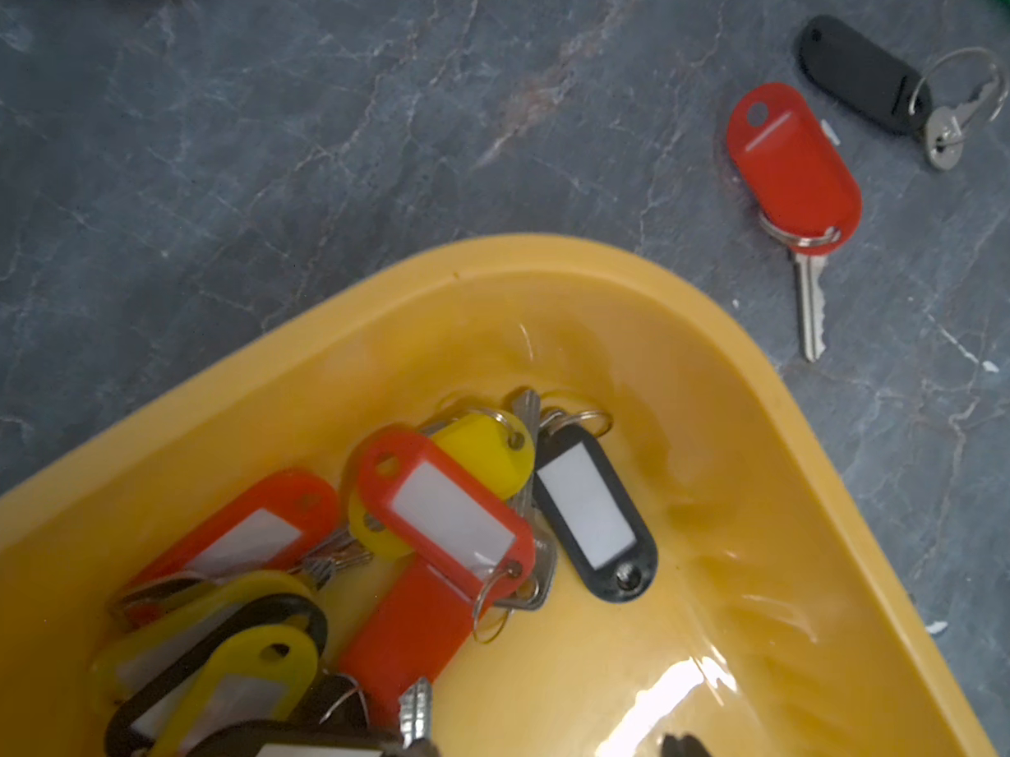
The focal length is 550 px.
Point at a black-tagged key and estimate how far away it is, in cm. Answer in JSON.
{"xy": [849, 67], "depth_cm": 17.5}
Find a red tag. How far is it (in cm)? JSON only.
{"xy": [800, 181], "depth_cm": 15.8}
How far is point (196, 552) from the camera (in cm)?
11.7
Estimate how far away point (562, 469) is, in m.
0.144
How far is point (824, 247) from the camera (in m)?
0.160
